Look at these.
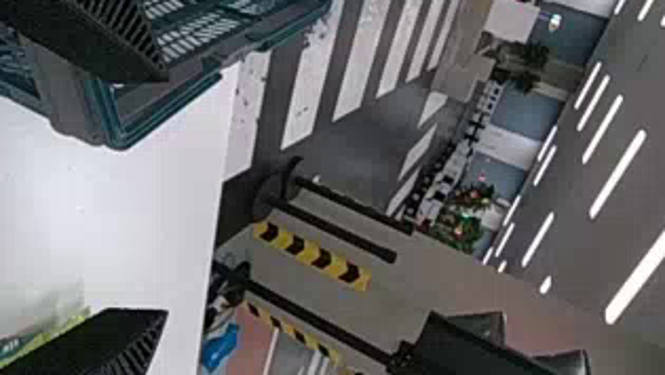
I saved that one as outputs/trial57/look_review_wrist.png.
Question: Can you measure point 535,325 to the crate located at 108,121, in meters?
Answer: Around 2.96 meters

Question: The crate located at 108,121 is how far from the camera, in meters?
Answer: Around 0.27 meters

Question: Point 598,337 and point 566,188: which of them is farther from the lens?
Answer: Point 566,188

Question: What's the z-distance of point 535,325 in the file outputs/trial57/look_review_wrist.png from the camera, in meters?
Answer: Around 2.75 meters

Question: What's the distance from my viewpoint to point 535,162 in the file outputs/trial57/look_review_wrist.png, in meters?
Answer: Around 14.58 meters

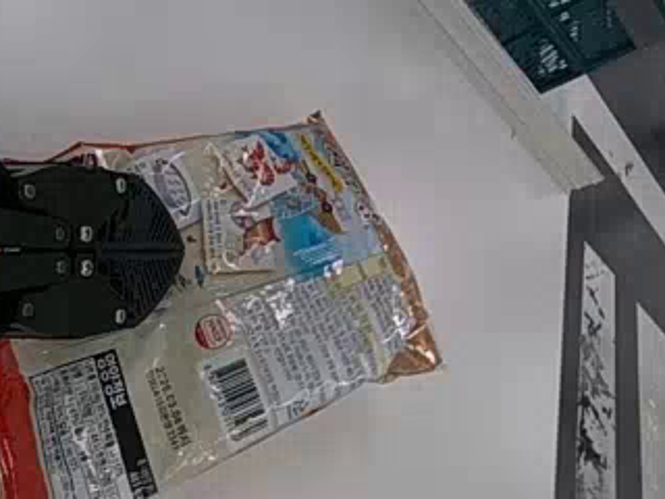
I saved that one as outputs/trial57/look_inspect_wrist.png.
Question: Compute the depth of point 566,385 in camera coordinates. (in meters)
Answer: Around 2.10 meters

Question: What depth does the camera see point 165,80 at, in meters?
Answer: Around 0.26 meters

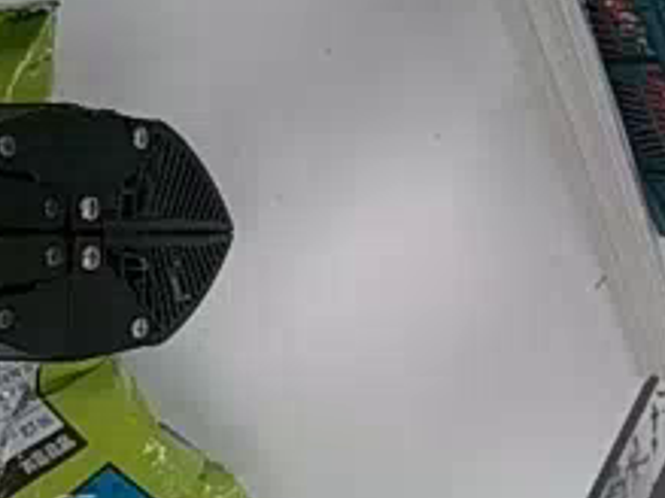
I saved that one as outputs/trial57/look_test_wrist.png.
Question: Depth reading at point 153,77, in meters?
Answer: Around 0.24 meters

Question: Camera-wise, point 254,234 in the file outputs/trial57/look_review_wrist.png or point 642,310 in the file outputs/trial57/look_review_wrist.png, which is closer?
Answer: Point 254,234 in the file outputs/trial57/look_review_wrist.png

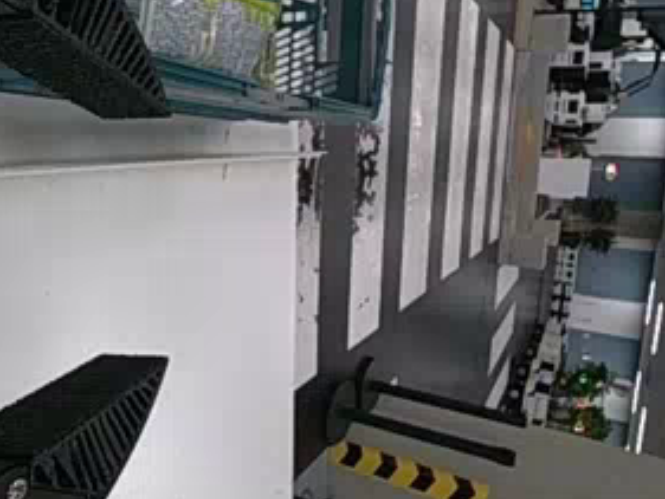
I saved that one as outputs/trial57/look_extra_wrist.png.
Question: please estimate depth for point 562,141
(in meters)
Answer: Around 9.51 meters

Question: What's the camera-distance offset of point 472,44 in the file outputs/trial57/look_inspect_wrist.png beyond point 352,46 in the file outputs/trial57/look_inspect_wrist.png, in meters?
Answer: Around 0.09 meters

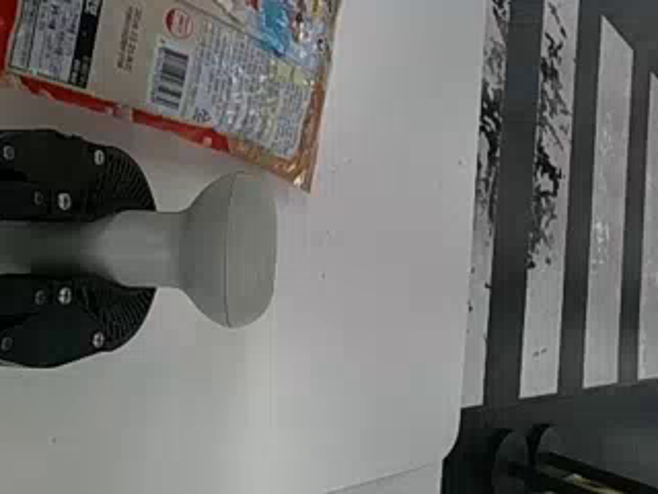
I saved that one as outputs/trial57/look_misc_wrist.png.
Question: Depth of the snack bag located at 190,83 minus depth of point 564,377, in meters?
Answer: Around -2.26 meters

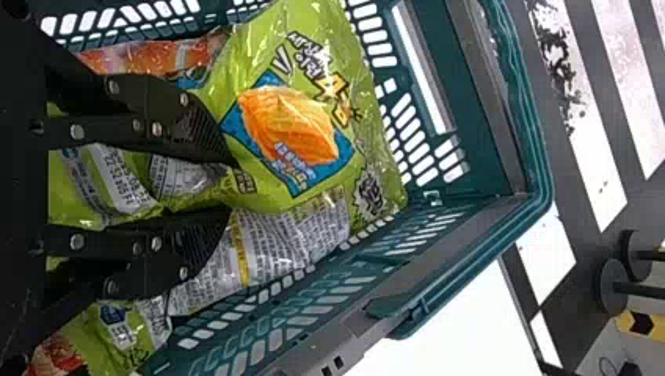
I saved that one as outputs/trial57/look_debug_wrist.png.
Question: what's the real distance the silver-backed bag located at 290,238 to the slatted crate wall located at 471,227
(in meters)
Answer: Around 0.11 meters

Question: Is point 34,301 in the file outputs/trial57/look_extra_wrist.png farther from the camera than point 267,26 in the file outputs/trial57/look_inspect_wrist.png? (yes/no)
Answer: Yes

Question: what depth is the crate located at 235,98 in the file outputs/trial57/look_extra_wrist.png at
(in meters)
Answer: Around 0.31 meters

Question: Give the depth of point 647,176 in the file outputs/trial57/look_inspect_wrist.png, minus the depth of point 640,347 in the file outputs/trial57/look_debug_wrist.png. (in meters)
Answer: 1.73 meters

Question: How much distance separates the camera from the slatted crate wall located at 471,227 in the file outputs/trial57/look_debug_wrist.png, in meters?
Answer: Around 0.18 meters

